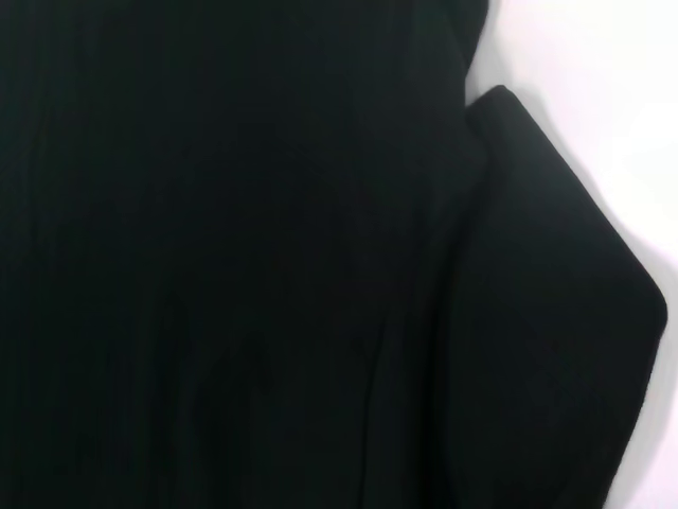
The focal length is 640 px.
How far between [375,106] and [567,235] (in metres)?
0.10

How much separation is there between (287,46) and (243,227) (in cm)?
9.1

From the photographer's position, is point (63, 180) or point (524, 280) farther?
point (63, 180)

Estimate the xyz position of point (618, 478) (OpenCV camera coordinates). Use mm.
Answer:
(81, 66, 194)

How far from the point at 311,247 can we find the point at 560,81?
0.12 meters

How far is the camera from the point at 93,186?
0.32 meters

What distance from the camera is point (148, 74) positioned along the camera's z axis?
33.3 centimetres

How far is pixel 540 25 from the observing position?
258mm

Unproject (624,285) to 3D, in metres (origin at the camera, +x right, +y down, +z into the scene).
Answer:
(0.091, 0.010, 0.210)

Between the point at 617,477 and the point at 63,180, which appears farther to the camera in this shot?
the point at 63,180

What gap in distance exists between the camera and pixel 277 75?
297mm

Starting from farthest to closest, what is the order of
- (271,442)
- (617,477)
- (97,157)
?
(97,157) > (271,442) > (617,477)

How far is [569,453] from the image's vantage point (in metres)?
0.20

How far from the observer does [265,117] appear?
11.48 inches

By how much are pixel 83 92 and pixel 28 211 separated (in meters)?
0.07

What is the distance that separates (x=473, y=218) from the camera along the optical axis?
9.37 inches

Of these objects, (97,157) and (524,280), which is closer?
(524,280)

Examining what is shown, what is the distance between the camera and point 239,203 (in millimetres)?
281

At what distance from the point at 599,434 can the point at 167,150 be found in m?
0.22

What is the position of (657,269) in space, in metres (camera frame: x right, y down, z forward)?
(0.101, 0.004, 0.210)

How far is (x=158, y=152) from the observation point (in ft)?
1.02

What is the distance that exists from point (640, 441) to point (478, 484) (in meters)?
0.05

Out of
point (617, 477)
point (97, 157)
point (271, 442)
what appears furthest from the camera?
point (97, 157)
